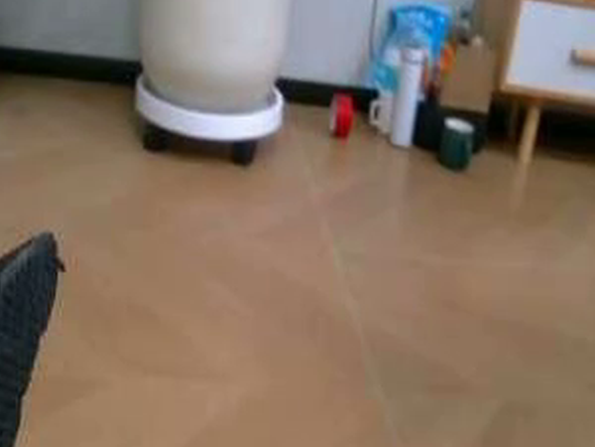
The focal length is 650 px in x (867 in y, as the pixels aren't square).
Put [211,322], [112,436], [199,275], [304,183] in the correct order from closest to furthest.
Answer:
[112,436], [211,322], [199,275], [304,183]

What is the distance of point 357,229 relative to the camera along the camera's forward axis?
1.489 m

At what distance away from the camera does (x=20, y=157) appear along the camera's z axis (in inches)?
59.62

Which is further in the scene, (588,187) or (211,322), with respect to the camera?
(588,187)

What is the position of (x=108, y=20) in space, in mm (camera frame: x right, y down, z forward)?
(-607, -482, 2021)

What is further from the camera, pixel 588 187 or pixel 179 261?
pixel 588 187

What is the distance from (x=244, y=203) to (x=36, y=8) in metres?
0.973

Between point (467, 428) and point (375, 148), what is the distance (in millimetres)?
1010

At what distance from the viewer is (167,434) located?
0.885m

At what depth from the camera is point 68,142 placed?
163.1 centimetres

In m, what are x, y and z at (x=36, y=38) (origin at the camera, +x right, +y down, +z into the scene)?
(-0.836, -0.441, 2.010)

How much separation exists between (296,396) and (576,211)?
3.595 feet

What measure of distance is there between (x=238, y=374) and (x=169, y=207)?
19.97 inches

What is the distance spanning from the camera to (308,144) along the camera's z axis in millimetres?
1868

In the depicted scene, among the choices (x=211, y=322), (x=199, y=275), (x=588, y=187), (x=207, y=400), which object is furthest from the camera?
(x=588, y=187)

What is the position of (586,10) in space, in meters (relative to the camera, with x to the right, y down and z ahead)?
(0.813, -0.449, 1.861)

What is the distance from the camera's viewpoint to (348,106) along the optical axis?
1.933m

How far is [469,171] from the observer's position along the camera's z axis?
1878 millimetres

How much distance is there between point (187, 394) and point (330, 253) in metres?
0.503

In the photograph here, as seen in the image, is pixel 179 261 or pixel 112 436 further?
pixel 179 261

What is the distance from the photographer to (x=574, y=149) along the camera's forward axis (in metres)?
2.201

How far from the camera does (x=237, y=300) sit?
117.1cm

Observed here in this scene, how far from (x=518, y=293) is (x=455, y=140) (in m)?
0.564
